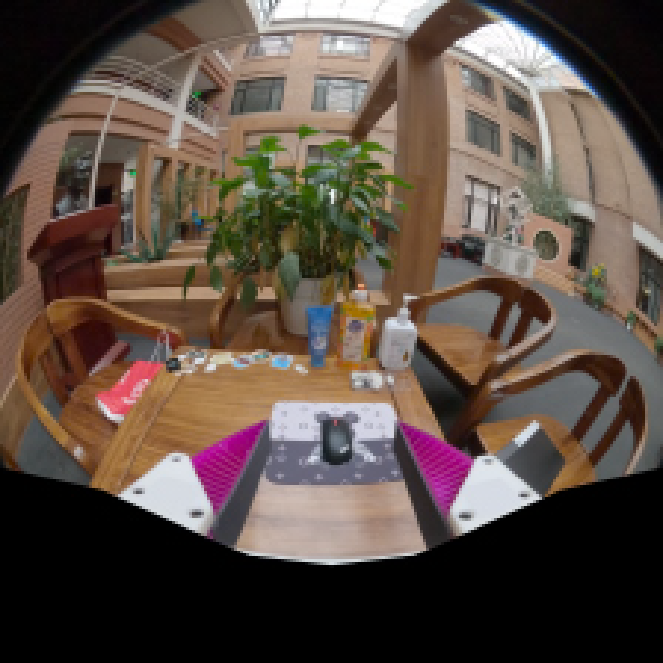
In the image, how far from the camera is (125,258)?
2.523 metres

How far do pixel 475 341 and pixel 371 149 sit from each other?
3.458ft

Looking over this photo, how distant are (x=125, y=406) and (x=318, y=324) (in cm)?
65.3

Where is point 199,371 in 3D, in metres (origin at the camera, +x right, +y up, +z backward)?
(-0.340, -0.105, -0.601)

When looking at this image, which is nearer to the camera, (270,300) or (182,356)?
(182,356)

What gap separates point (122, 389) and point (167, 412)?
414mm

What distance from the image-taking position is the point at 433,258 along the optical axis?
162.2cm

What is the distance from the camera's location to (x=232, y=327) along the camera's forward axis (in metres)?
1.744

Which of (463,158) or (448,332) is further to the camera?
(463,158)

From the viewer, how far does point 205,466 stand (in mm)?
95

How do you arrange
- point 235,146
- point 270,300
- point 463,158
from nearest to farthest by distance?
point 270,300 → point 235,146 → point 463,158

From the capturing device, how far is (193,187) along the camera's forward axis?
4.697 meters

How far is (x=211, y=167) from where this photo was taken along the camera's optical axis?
19.161ft

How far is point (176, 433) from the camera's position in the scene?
0.412m

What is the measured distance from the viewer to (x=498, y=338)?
1.305 m

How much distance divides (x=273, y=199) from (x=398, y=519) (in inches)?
38.68

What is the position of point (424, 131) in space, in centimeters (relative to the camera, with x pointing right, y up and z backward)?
(61.0, 130.8, -123.0)

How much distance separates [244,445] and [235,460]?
0.053 ft

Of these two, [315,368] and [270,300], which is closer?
[315,368]

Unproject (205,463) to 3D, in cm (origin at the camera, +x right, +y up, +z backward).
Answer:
(-5.8, -6.1, -9.8)

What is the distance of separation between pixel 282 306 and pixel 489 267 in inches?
231.21

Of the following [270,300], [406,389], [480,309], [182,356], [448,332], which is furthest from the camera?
[480,309]

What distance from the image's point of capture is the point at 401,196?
1.476 m
